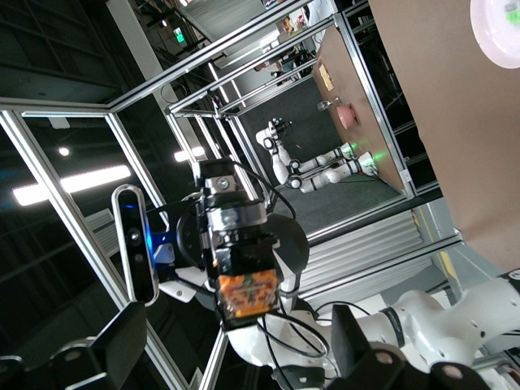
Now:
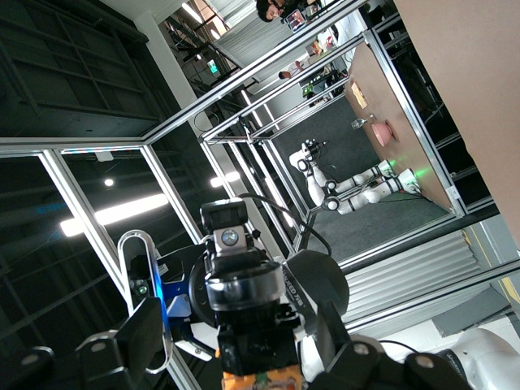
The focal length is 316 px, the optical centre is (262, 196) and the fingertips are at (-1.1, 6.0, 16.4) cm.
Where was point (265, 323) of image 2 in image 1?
[252, 241]
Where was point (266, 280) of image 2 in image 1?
[252, 210]
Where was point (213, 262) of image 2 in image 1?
[213, 198]
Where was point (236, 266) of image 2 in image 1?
[231, 199]
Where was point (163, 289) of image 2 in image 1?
[151, 237]
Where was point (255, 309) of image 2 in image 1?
[245, 229]
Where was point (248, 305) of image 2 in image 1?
[240, 226]
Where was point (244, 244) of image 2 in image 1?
[234, 189]
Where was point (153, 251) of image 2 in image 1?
[143, 204]
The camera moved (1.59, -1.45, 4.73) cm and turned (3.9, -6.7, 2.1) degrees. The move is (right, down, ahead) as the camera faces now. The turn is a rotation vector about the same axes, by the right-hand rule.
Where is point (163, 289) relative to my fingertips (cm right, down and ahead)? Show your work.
Match in image 1: (151, 237)
Lens distortion: small
Corrected for the turn = (151, 237) rotated by (-3.9, 6.7, -2.1) degrees = (192, 261)
Parallax in x = 192 − 163 = 29 px
Pixels from centre = 192 − 262 = -70 px
Depth = (focal length × move right − pixels from centre × move ahead) / parallax = (316 × 1.59 − (-70) × 4.73) / 29 = (502.44 − (-331.1)) / 29 = 833.54 / 29 = 28.7 cm
Right of the camera ≈ -9.0 cm
Down from the camera ≈ 8.6 cm
From the fingertips = (right, down, depth) − fingertips = (-9.0, 8.6, 28.7) − (-1.1, 6.0, 16.4) = (-7.9, 2.6, 12.3) cm
Is that point where the fingertips would close? no
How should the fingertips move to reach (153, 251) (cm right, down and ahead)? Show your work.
Match in image 1: (143, 204)
Lens distortion: small
Corrected for the turn = (143, 204) rotated by (-3.9, 6.7, -2.1) degrees = (184, 229)
Parallax in x = 184 − 153 = 31 px
Pixels from centre = 184 − 262 = -78 px
Depth = (focal length × move right − pixels from centre × move ahead) / parallax = (316 × 1.59 − (-78) × 4.73) / 31 = (502.44 − (-368.94)) / 31 = 871.38 / 31 = 28.1 cm
Right of the camera = (x − centre x) × depth / focal length = (153 − 262) × 28.1 / 316 = -9.7 cm
Down from the camera = (y − centre y) × depth / focal length = (251 − 196) × 28.1 / 316 = 4.9 cm
From the fingertips = (right, down, depth) − fingertips = (-9.7, 4.9, 28.1) − (-1.1, 6.0, 16.4) = (-8.6, -1.1, 11.7) cm
Is that point where the fingertips would close? no
